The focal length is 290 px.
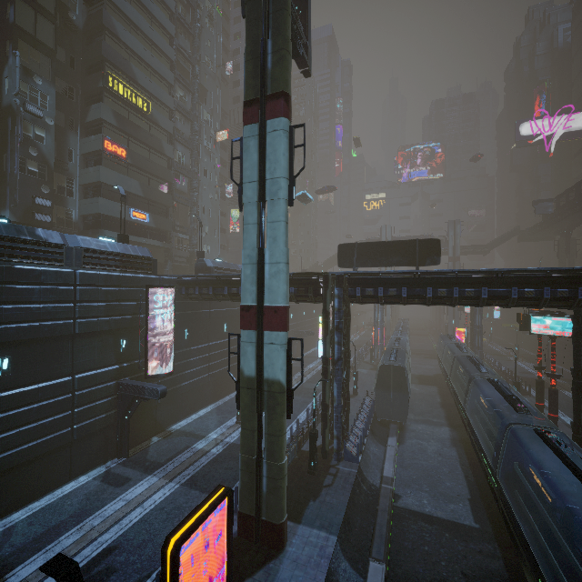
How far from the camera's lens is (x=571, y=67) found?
254ft

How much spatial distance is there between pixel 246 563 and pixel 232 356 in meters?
20.5

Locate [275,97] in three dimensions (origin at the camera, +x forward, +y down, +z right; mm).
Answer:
(12312, -8176, -673)

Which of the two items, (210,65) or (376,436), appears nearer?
(376,436)

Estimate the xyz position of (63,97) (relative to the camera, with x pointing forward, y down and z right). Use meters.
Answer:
(27.22, -18.07, -21.31)

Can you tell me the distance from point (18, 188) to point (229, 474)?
26.0 m

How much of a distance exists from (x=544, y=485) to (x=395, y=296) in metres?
10.3

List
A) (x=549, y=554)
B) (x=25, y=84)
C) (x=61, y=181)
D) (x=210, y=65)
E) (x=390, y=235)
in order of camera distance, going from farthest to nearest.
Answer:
(x=390, y=235)
(x=210, y=65)
(x=61, y=181)
(x=25, y=84)
(x=549, y=554)

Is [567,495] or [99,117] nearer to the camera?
[567,495]

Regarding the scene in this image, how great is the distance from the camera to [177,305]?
23.7 meters

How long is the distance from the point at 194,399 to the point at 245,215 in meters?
19.5

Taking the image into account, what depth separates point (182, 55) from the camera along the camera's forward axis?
1542 inches

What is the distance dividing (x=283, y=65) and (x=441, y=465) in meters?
25.5

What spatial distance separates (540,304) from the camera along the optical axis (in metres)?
15.0

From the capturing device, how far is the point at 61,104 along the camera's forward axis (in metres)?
27.1

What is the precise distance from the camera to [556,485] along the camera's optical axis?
34.1 feet

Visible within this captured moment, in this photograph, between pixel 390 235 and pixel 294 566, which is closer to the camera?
pixel 294 566

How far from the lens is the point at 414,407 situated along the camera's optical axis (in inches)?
1203

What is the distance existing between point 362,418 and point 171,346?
54.4 feet

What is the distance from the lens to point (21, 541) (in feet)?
40.9

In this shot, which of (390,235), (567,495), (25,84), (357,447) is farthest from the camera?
(390,235)

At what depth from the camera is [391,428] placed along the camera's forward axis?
2412 centimetres

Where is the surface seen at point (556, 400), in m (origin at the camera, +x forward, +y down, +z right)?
(21.34, 8.04, 19.51)
